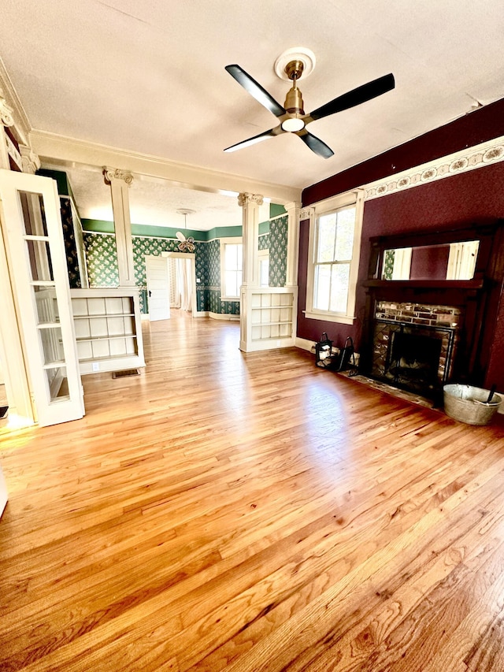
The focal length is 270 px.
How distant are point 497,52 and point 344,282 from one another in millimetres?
2645

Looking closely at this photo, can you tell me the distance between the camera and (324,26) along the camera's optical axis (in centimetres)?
179

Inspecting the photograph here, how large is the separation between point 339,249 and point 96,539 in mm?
4428

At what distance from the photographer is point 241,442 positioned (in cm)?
221

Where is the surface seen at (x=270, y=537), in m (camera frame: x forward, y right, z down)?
(1.39, 0.10, 1.05)

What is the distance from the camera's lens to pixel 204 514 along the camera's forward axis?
1523 millimetres

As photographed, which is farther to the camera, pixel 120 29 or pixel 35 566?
pixel 120 29

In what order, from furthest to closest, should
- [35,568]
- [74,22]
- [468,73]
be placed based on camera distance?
[468,73] → [74,22] → [35,568]

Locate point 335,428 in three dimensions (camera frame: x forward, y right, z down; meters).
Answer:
(2.43, 0.77, 0.84)

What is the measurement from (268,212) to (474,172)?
175 inches

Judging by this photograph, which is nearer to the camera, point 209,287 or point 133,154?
point 133,154

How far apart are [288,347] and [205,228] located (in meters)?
5.70

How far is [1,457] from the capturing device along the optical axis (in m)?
2.00

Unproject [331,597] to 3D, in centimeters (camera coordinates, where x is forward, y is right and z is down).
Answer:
(112, 34, 110)

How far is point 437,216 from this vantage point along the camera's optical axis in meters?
3.00

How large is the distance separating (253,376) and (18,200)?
2.98 meters

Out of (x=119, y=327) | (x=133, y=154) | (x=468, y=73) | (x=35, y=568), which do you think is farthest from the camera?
(x=119, y=327)

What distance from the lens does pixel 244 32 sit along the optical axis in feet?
6.04

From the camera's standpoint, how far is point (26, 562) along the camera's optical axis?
49.2 inches

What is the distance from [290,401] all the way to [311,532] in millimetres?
1577

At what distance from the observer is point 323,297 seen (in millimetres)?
4746

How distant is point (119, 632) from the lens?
100 cm

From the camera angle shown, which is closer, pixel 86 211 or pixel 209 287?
pixel 86 211
